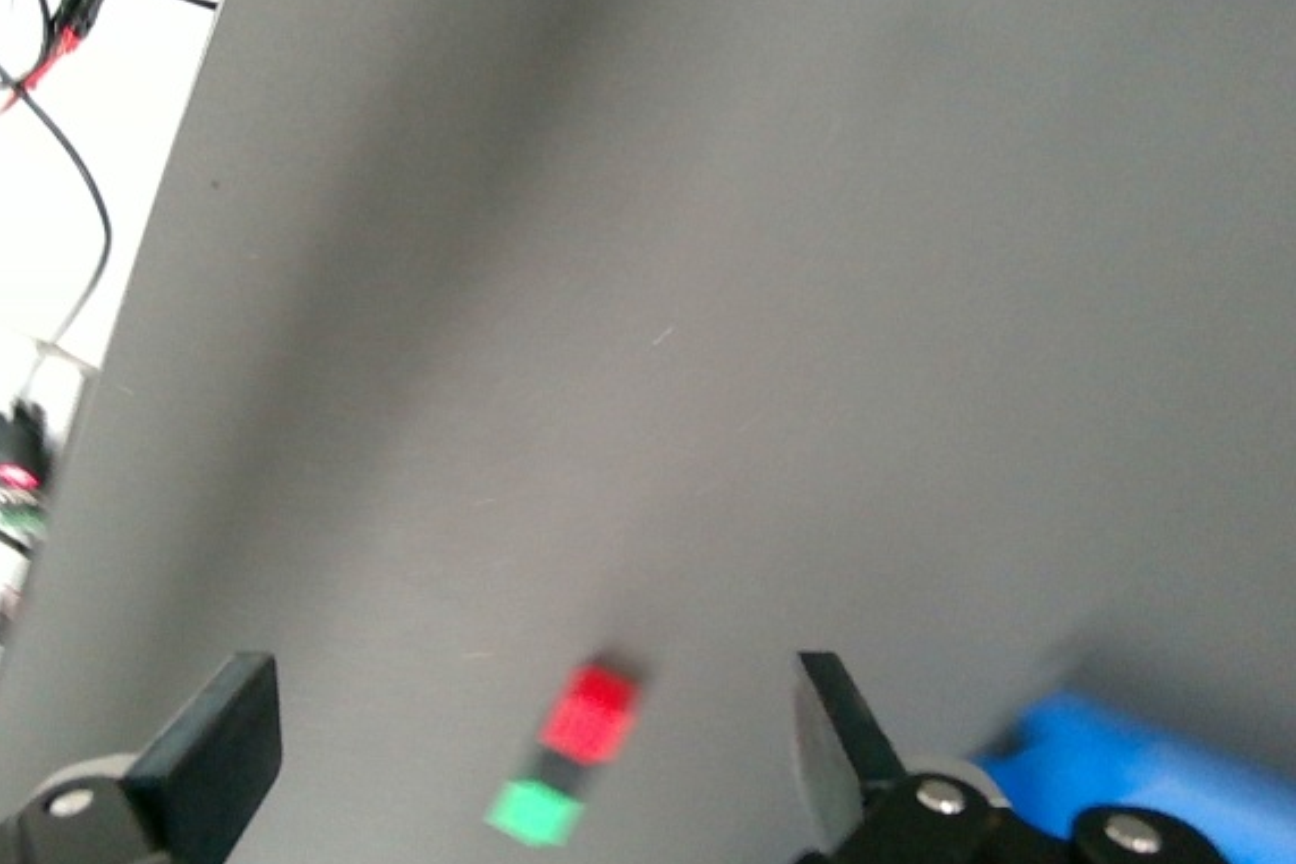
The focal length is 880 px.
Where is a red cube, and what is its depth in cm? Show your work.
Position in the image: (593, 717)
Endpoints: (572, 757), (613, 674)
Apparent size = sqrt((613 - 572)**2 + (757 - 674)**2) = 93 px
Physical size ~ 6.0 cm
Distance from the camera = focal length * physical size / apparent size = 880 * 6.0 / 93 = 56.8 cm
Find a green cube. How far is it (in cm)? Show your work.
Position in the image: (532, 812)
Endpoints: (499, 796), (570, 832)
Apparent size = sqrt((570 - 499)**2 + (832 - 796)**2) = 80 px
Physical size ~ 5.2 cm
Distance from the camera = focal length * physical size / apparent size = 880 * 5.2 / 80 = 57.2 cm
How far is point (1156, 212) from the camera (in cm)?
45.4
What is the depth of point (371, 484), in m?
0.544
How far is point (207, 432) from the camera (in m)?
0.552
